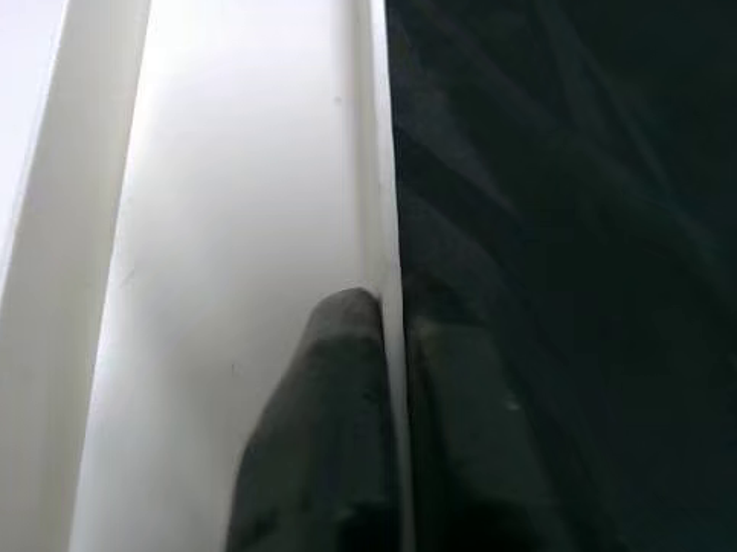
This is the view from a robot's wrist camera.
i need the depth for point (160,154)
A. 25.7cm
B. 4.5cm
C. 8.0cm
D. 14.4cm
D. 14.4cm
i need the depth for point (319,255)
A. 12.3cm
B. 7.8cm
A. 12.3cm
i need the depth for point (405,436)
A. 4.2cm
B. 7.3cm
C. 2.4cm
B. 7.3cm
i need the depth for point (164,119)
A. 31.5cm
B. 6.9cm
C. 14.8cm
C. 14.8cm
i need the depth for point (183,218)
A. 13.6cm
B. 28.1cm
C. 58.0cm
A. 13.6cm
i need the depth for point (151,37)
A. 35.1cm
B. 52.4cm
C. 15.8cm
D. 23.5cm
C. 15.8cm
